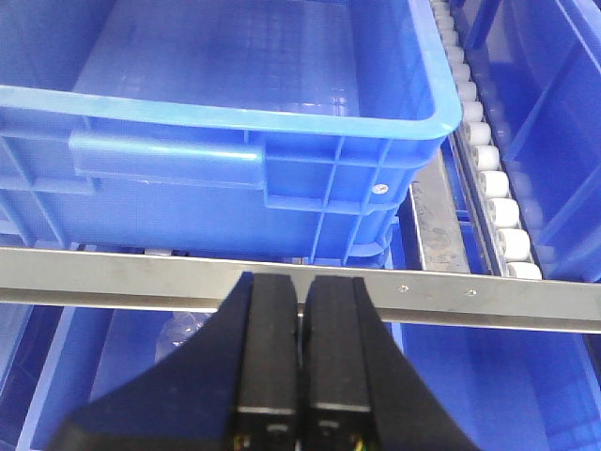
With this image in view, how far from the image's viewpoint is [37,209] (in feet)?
1.083

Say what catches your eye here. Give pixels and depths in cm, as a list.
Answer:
- blue crate [236,123]: 24.2 cm

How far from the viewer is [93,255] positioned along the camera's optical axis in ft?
1.171

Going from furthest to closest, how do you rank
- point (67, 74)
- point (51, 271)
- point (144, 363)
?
point (144, 363) > point (67, 74) > point (51, 271)

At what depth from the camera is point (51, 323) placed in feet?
2.398

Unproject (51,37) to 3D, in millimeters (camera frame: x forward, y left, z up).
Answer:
(432, 220, 155)

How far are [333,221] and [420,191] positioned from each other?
0.375 feet

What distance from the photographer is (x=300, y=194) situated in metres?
0.305

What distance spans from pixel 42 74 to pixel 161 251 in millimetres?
202

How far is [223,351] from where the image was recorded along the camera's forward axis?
87 millimetres

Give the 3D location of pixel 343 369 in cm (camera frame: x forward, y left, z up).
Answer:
(8.7, -1.0, -3.1)

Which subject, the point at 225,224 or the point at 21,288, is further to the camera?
the point at 21,288

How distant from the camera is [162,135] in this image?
0.254 m

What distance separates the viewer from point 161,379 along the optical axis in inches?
3.11

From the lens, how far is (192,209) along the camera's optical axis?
1.054 ft

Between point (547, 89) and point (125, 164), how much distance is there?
0.330 meters

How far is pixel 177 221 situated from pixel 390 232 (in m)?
0.161

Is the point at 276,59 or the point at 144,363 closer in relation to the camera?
the point at 276,59
